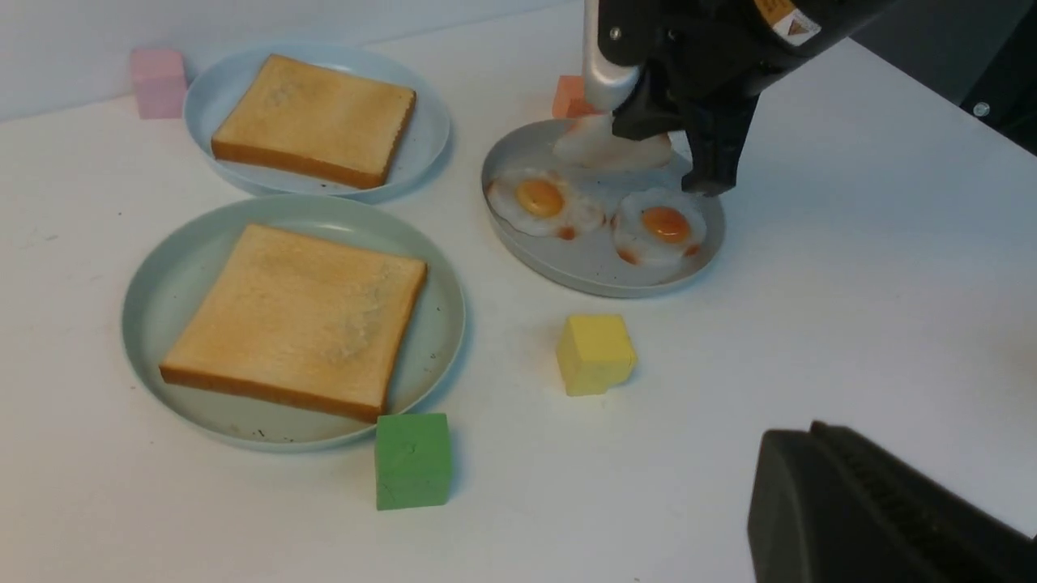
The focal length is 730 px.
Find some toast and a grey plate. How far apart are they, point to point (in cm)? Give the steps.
Toast: at (289, 341), depth ≈ 38.4 cm
Grey plate: at (253, 423), depth ≈ 37.8 cm
Difference across the image ≈ 4.5 cm
Depth difference = 38.4 - 37.8 = 0.6 cm
Total distance = √(difference across the image² + depth difference²) = √(4.5² + 0.6²) = 4.5 cm
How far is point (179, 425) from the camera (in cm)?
37.6
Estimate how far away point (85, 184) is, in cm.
47.7
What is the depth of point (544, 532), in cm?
37.4
